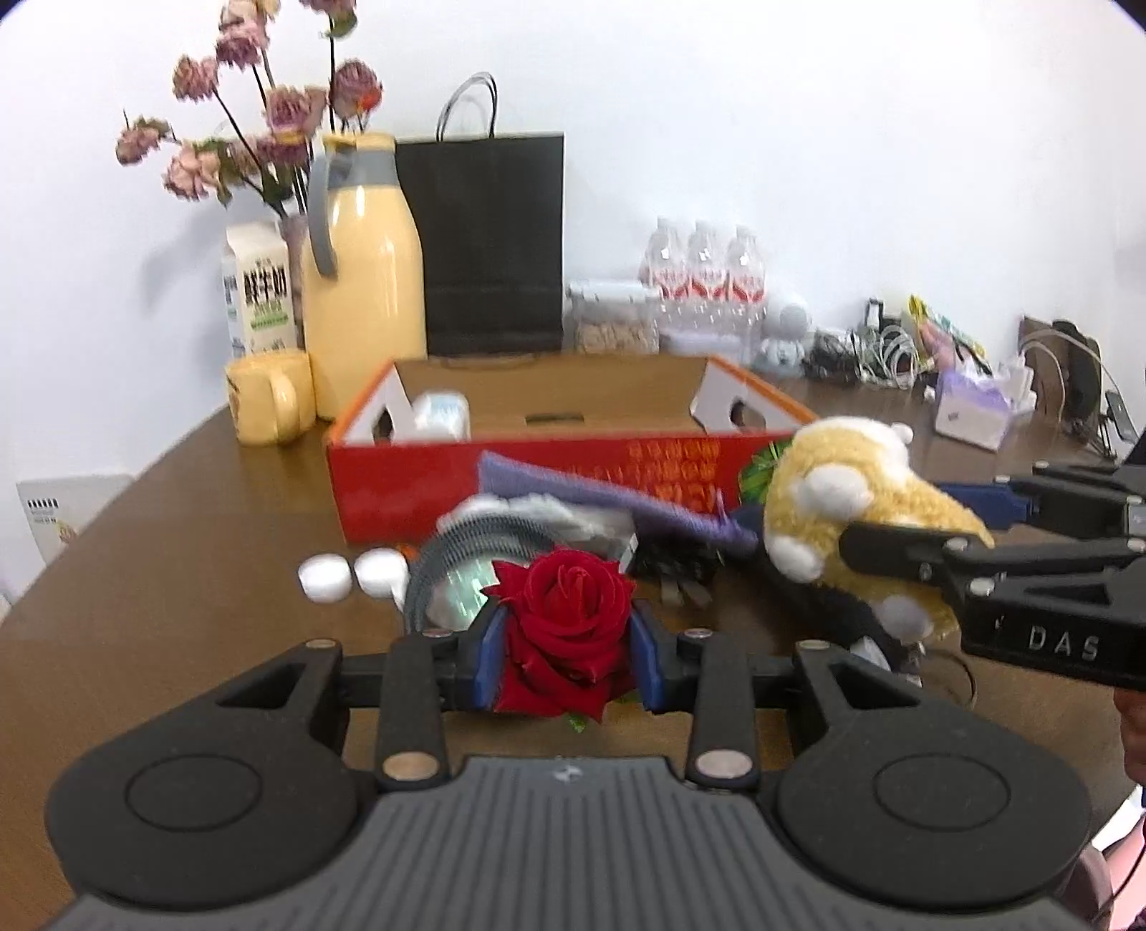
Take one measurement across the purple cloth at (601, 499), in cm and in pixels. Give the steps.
Actual size ≈ 14.1 cm
Edges: (477, 471), (754, 535)
Apparent size = √((754 - 477)² + (535 - 471)²) = 284 px
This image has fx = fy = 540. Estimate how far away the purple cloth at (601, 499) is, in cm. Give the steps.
Distance from the camera = focal length × actual size / apparent size = 540 × 14.1 / 284 = 26.8 cm
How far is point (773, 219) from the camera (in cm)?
74.7
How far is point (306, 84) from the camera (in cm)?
56.7
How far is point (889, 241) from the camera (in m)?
0.774
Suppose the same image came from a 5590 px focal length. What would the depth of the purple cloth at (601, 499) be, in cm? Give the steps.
Distance from the camera = focal length × actual size / apparent size = 5590 × 14.1 / 284 = 277.5 cm
